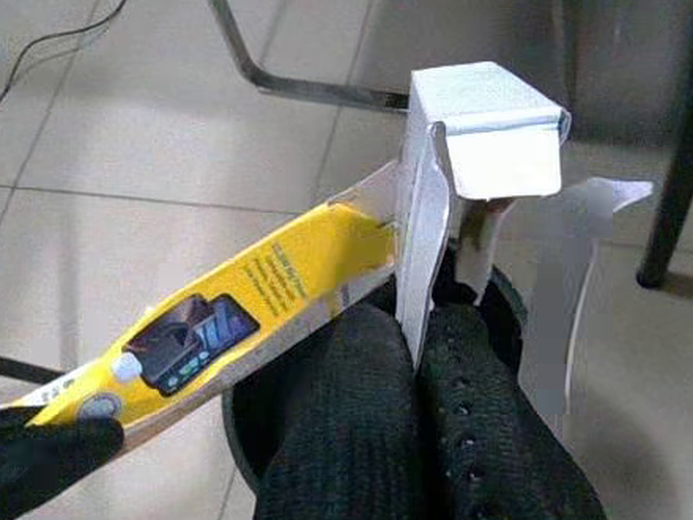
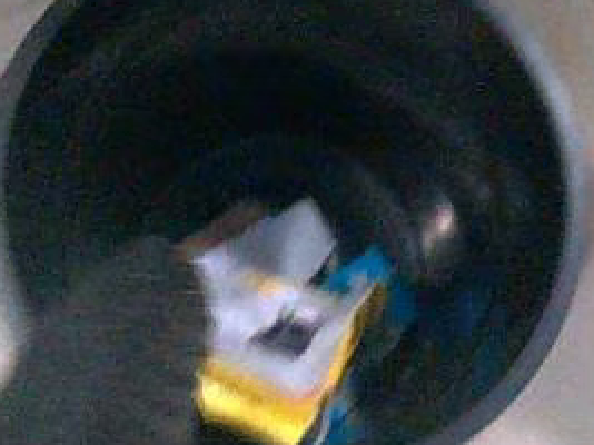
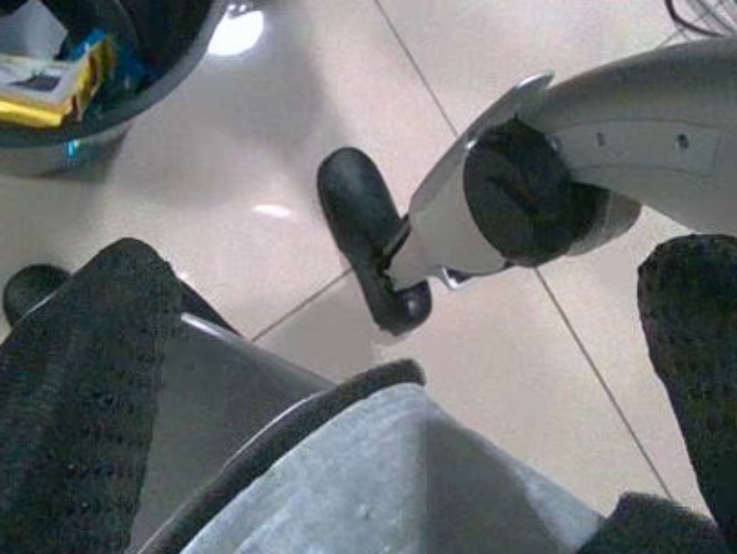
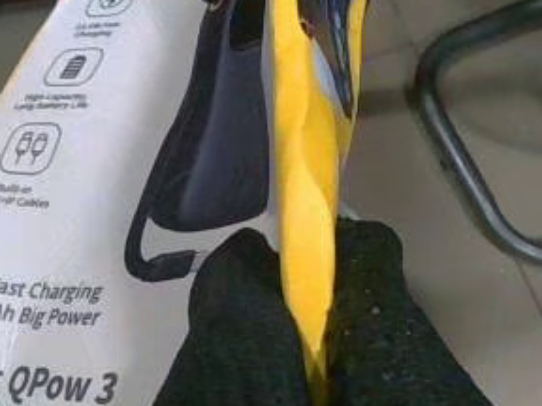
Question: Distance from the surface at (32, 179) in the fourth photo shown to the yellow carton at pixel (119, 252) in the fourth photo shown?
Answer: ~3.6 cm

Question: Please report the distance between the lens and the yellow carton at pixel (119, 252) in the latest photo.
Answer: 13.6 cm from the camera.

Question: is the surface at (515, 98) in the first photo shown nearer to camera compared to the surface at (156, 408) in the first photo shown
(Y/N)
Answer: Y

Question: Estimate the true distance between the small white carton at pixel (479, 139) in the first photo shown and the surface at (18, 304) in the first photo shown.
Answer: My estimate is 100.8 cm.

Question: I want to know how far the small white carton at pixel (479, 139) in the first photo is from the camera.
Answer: The small white carton at pixel (479, 139) in the first photo sits about 8.2 cm away.

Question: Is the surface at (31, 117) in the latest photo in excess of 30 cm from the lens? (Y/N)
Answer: N

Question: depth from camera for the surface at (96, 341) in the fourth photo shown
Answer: Somewhere near 12.6 cm.

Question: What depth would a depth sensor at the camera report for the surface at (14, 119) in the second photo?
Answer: It's roughly 36.9 cm from the lens.

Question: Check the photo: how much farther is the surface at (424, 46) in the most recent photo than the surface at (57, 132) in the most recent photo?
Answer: The surface at (424, 46) in the most recent photo sits 59.4 cm further back.

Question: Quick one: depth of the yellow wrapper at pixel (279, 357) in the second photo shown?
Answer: Maybe 48.1 cm.

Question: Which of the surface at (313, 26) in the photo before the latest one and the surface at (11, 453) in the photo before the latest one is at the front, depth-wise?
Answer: The surface at (11, 453) in the photo before the latest one, by the look of it.

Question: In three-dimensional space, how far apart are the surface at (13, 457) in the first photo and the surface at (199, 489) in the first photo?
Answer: Just about 60.8 cm.

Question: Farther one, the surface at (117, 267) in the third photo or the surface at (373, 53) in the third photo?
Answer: Probably the surface at (373, 53) in the third photo.

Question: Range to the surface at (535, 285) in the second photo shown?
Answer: It's about 40.6 cm away.

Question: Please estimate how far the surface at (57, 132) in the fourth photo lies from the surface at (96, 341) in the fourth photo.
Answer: Straight line: 5.8 cm.

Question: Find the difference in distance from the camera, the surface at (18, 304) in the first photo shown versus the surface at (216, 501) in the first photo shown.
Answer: Approximately 21.6 cm.

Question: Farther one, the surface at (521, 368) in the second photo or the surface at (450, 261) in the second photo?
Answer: Farther: the surface at (450, 261) in the second photo

